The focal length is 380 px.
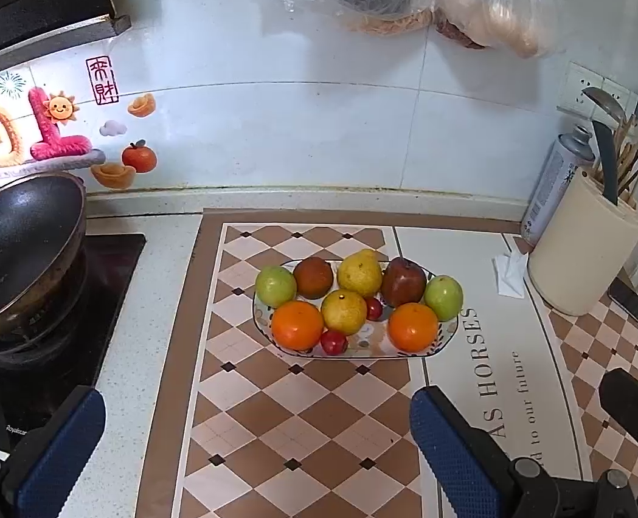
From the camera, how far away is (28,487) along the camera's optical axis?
5.1 cm

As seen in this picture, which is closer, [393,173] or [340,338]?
[340,338]

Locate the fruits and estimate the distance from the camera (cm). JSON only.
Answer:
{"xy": [343, 311], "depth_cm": 44.1}

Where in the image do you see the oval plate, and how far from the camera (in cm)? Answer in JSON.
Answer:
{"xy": [447, 337], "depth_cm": 45.8}

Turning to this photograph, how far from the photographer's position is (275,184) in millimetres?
625

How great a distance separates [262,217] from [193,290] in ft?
0.62

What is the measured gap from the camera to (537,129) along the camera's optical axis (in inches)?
21.63

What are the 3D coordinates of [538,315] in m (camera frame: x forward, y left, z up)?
(0.529, -0.362, -0.085)

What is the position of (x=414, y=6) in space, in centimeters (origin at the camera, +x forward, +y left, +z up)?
(35.9, -12.6, 29.6)

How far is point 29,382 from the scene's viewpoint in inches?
14.68

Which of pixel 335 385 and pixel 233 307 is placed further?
pixel 233 307

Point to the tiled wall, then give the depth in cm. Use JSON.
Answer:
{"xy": [283, 121], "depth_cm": 53.9}

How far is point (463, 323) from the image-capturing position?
1.675 ft

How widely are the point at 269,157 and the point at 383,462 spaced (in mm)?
471

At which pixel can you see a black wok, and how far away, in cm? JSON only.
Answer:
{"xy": [3, 261], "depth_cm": 43.6}

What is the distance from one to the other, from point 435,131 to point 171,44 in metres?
0.42

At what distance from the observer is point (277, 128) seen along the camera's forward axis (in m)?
0.55

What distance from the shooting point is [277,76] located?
48.5cm

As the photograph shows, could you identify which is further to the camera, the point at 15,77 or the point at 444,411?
the point at 15,77

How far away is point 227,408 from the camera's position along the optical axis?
1.309ft

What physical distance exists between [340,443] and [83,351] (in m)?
0.36
